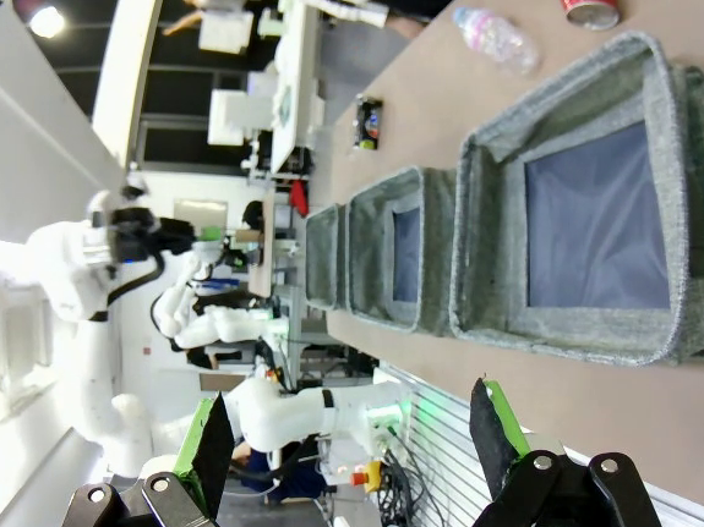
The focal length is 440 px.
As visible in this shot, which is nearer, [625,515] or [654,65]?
[625,515]

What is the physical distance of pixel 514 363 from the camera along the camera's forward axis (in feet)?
1.558

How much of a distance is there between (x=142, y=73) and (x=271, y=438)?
5923mm

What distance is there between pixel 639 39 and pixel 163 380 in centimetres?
606.5

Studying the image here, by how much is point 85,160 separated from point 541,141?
4815mm

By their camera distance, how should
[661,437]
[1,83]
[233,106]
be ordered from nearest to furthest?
[661,437] < [1,83] < [233,106]

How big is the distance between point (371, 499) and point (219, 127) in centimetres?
471.7

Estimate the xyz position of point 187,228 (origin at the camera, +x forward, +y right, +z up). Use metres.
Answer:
(0.701, -0.269, 0.060)

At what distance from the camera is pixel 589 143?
367 millimetres

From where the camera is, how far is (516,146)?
43.5 cm

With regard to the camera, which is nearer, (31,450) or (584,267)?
(584,267)

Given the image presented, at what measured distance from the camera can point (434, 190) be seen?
0.552m

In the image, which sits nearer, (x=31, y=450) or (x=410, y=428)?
(x=410, y=428)

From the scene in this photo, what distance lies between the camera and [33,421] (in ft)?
8.199

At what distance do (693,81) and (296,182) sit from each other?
5.637 metres

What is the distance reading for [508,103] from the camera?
1.648ft

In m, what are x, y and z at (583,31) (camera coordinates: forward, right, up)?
(0.371, 0.238, 0.240)

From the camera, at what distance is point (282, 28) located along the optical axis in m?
2.271

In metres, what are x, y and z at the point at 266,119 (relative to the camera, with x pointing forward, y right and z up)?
(4.746, -0.941, 1.614)

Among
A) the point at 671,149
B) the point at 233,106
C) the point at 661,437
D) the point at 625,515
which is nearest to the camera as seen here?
the point at 625,515

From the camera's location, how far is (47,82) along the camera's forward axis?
2796 millimetres

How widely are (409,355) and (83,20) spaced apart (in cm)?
580.5

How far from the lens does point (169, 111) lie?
5.645 metres
